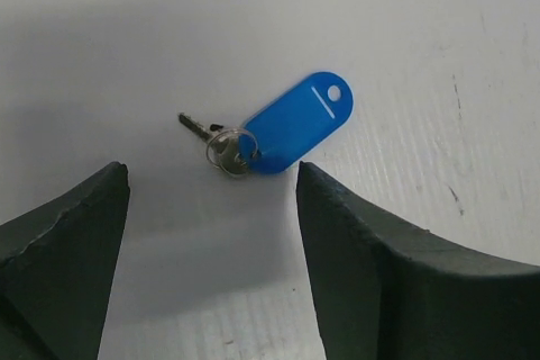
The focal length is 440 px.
The physical width of the blue key comes out to 2.2cm.
In camera coordinates, the blue key has a depth of 15.8cm.
The longest visible dimension of the blue key is 4.7cm.
